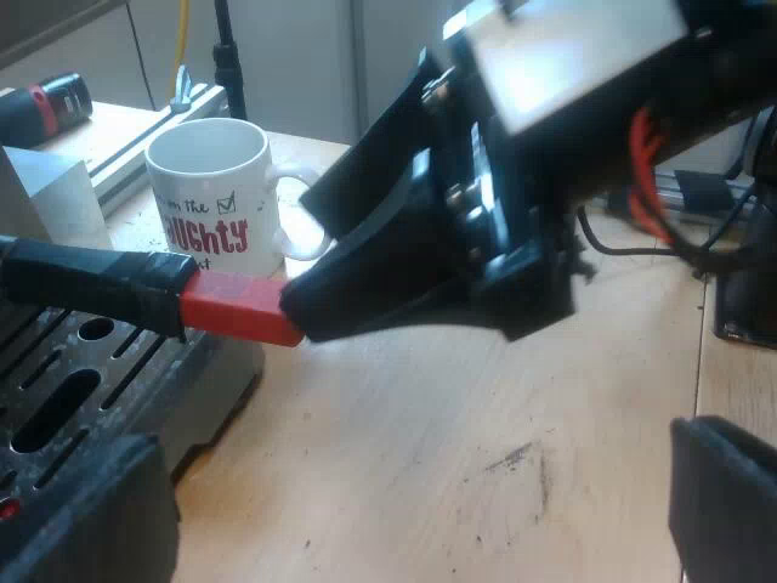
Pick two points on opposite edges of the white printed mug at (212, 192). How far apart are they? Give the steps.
Physical span ≈ 8.1 cm
Edge pixels: (152, 186), (277, 200)
Span in pixels = √((277 - 152)² + (200 - 186)²) = 126 px
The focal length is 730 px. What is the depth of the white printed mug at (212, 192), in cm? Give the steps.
Distance from the camera = focal length · physical span / span in pixels = 730 · 8.1 / 126 = 46.9 cm
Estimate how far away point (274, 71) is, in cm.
127.9
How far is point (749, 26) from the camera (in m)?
0.187
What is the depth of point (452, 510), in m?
0.381
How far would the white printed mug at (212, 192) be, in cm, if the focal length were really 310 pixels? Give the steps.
Distance from the camera = focal length · physical span / span in pixels = 310 · 8.1 / 126 = 19.9 cm
